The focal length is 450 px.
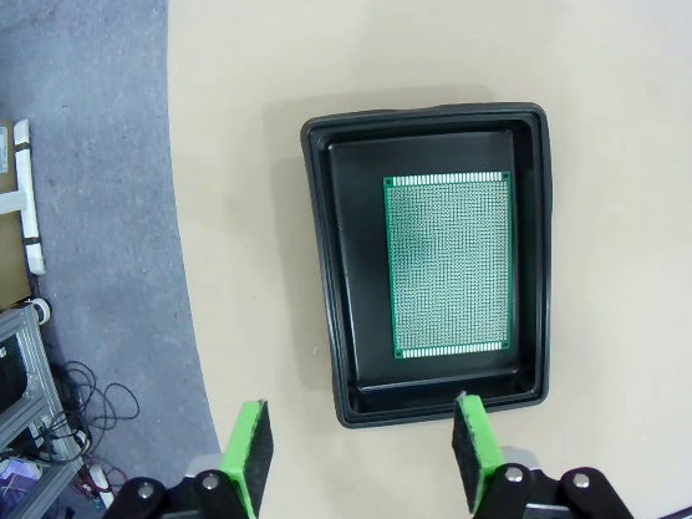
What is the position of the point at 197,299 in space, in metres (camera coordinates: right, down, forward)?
(-0.101, 0.026, 0.292)

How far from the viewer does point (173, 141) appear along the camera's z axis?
10.60 inches

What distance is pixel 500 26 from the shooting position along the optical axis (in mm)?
247

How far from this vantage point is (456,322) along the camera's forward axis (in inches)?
11.30

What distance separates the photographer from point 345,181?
269 mm

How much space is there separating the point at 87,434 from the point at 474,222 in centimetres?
157.6

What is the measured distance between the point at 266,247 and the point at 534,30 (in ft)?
0.74

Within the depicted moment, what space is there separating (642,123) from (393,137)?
179 mm

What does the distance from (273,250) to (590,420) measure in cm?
27.7

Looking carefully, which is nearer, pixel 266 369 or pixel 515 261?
pixel 515 261

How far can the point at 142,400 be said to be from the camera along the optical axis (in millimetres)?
1286

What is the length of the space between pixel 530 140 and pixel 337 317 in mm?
155

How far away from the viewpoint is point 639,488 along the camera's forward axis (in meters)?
0.32

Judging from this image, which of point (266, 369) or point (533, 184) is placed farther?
point (266, 369)

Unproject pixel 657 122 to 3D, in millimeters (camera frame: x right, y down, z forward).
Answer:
(219, -100, 254)

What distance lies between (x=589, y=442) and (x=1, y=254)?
1428 millimetres

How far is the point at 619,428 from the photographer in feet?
1.01

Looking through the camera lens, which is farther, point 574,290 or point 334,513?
point 334,513

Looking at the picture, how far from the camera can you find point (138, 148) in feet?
3.65

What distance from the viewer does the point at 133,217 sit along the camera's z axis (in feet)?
3.78

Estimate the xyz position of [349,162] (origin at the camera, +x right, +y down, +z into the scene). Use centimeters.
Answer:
(0.2, -5.9, 26.6)

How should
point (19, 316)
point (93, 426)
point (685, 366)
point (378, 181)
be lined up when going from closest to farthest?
point (378, 181) → point (685, 366) → point (19, 316) → point (93, 426)

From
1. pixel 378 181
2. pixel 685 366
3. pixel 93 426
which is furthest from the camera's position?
pixel 93 426
